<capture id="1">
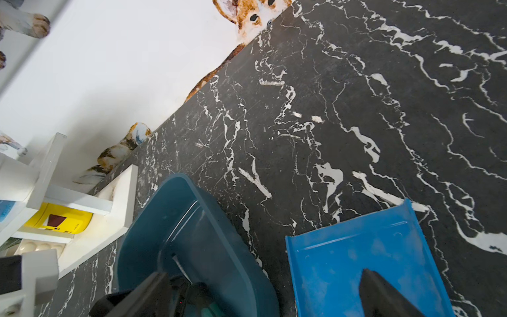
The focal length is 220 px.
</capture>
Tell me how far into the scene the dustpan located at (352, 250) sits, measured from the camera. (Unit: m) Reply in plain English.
Somewhere near 0.214 m.

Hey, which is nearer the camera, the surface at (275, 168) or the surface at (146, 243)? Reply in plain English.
The closer one is the surface at (275, 168).

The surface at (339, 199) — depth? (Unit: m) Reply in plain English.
0.244 m or so.

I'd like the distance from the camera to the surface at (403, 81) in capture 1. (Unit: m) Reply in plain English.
Roughly 0.251 m from the viewpoint.

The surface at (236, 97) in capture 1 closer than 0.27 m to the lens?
No.

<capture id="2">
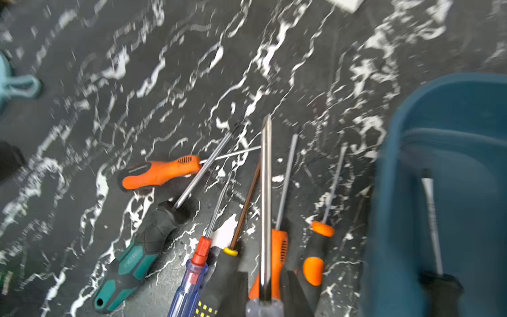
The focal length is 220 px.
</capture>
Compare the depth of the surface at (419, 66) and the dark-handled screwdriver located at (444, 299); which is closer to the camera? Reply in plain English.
The dark-handled screwdriver located at (444, 299) is closest.

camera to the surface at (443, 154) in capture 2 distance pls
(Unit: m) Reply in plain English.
0.194 m from the camera.

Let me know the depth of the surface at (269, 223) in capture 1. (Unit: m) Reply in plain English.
I'd say 0.286 m.

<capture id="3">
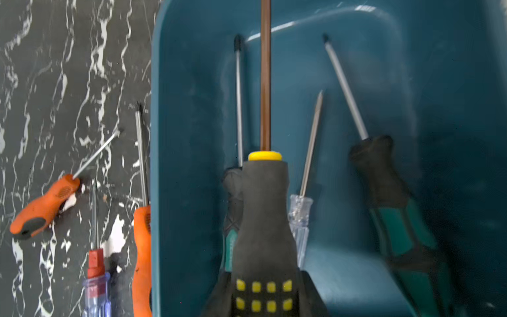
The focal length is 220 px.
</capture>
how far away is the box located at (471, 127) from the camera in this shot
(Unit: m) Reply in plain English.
The camera is 0.093 m from the box located at (471, 127).

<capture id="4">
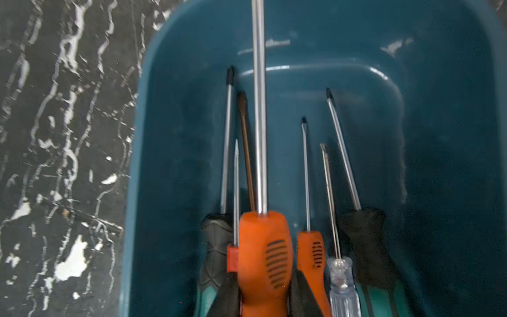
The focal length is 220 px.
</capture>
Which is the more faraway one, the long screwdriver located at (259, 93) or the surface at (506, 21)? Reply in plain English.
Probably the surface at (506, 21).

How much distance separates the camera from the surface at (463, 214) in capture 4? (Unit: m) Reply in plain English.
Close to 0.096 m.

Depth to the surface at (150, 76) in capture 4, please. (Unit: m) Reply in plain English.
Depth: 0.126 m.

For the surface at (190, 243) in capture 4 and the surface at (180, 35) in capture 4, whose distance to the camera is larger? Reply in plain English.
The surface at (190, 243) in capture 4 is deeper.

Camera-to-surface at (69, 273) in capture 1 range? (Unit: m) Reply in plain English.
Roughly 0.571 m from the viewpoint.

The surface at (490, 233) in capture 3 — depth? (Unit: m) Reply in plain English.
I'd say 0.089 m.

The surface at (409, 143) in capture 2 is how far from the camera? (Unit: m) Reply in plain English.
Around 0.202 m.

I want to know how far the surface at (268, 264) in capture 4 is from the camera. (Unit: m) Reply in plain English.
0.072 m from the camera.

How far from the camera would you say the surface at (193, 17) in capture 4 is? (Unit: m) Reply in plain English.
It's 0.132 m away.

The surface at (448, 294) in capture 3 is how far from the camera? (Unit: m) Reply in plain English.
Around 0.105 m.

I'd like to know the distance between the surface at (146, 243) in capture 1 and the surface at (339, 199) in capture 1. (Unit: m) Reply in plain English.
0.303 m

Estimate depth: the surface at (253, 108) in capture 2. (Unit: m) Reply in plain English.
Roughly 0.250 m from the viewpoint.

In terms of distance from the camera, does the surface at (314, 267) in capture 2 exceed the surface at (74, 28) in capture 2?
No.

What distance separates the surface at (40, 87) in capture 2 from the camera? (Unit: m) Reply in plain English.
Around 0.323 m.

